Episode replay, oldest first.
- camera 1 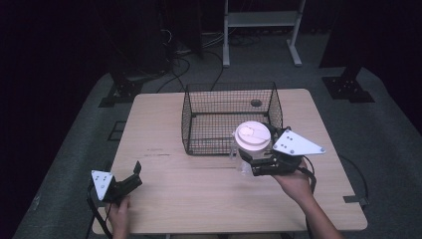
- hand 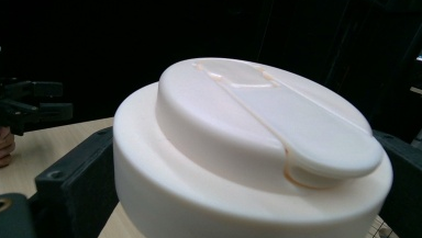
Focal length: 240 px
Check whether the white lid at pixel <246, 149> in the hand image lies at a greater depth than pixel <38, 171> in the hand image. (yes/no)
no
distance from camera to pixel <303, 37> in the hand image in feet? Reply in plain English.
It's 5.1 feet away.
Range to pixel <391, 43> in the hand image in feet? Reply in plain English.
4.4 feet from the camera.
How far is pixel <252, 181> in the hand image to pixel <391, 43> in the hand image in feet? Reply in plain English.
They're about 5.5 feet apart.
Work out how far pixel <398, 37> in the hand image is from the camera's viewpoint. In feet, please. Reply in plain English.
About 4.2 feet.
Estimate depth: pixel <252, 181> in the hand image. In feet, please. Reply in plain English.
Close to 0.2 feet.
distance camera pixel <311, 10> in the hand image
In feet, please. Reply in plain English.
It's about 4.8 feet away.
